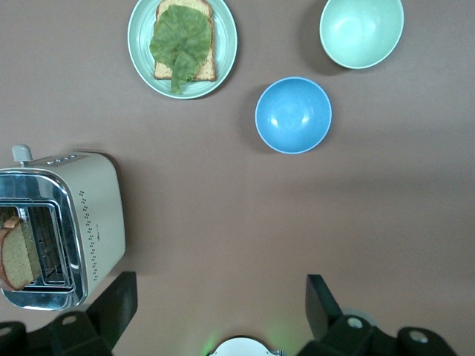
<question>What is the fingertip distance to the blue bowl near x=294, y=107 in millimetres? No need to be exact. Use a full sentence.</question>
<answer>Measured at the fingertips, my distance to the blue bowl near x=294, y=107 is 450 millimeters.</answer>
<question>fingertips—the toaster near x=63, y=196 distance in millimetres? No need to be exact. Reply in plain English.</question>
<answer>Straight-line range from the fingertips to the toaster near x=63, y=196: 378 millimeters.</answer>
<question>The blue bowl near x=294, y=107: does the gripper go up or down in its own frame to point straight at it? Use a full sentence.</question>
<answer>For pointing at the blue bowl near x=294, y=107, the required vertical shift in the end effector's frame is up.</answer>
